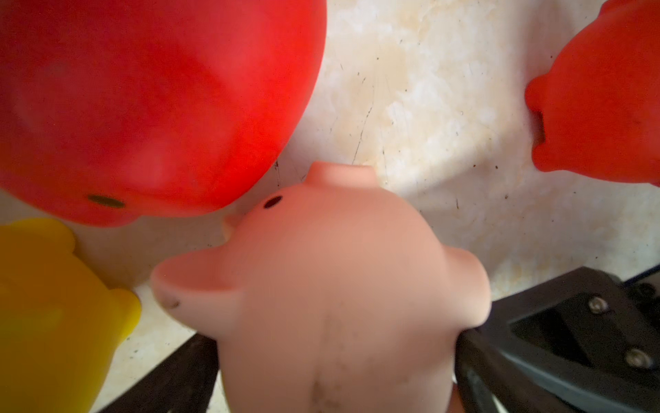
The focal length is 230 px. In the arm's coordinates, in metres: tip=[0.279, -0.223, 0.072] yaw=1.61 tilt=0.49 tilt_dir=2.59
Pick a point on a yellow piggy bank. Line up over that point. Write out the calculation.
Yellow piggy bank: at (67, 320)
Spot straight below the gripper: (306, 277)
Error right in the picture ~ -0.094 m
Error up in the picture ~ 0.013 m (measured parallel to the ground, though from here the point appears below the landing spot)
Picture right, in the arm's axes = (cos(yaw), sin(yaw)) = (cos(1.61), sin(1.61)) = (-0.039, 0.999)
Picture up, in the arm's axes = (-sin(yaw), cos(yaw)) = (-0.999, -0.039)
Move = error right * picture right + error up * picture up = -0.094 * (-0.039, 0.999) + 0.013 * (-0.999, -0.039) = (-0.009, -0.094) m
Goal = tip + move = (0.279, -0.223) + (-0.009, -0.094) = (0.270, -0.317) m
Distance to move = sqrt((-0.009)**2 + (-0.094)**2) = 0.094 m
Lined up to begin with (within 0.02 m)? 0.094 >= 0.02, so no
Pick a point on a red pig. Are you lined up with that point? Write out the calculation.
Red pig: at (596, 96)
Spot straight below the gripper: (306, 277)
Error right in the picture ~ 0.187 m
Error up in the picture ~ 0.112 m
Picture right, in the arm's axes = (cos(yaw), sin(yaw)) = (cos(1.61), sin(1.61)) = (-0.039, 0.999)
Picture up, in the arm's axes = (-sin(yaw), cos(yaw)) = (-0.999, -0.039)
Move = error right * picture right + error up * picture up = 0.187 * (-0.039, 0.999) + 0.112 * (-0.999, -0.039) = (-0.119, 0.182) m
Goal = tip + move = (0.279, -0.223) + (-0.119, 0.182) = (0.160, -0.041) m
Distance to move = sqrt((-0.119)**2 + 0.182**2) = 0.217 m
Lined up (within 0.02 m)? 0.217 >= 0.02, so no
